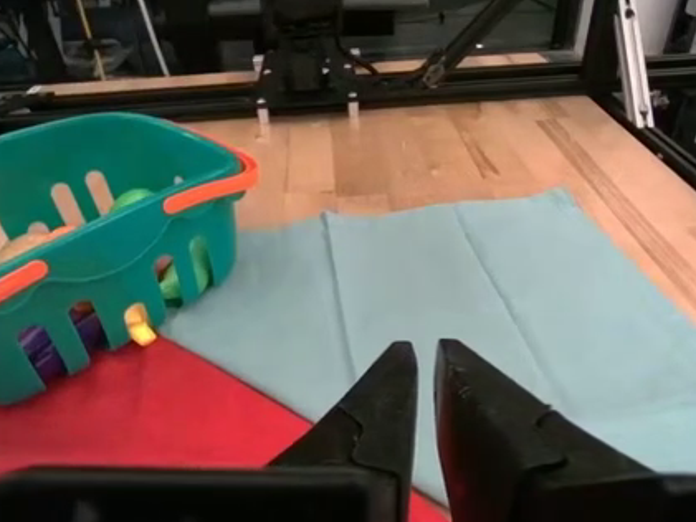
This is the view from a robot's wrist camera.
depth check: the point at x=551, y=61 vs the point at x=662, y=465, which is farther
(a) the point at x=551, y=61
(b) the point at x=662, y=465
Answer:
a
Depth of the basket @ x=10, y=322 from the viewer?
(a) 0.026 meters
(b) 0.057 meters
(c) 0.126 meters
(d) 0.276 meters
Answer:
d
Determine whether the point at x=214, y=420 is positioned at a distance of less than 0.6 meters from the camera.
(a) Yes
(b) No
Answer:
a
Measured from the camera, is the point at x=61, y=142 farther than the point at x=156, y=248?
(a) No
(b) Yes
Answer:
b
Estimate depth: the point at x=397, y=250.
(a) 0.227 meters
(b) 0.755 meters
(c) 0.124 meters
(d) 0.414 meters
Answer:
d
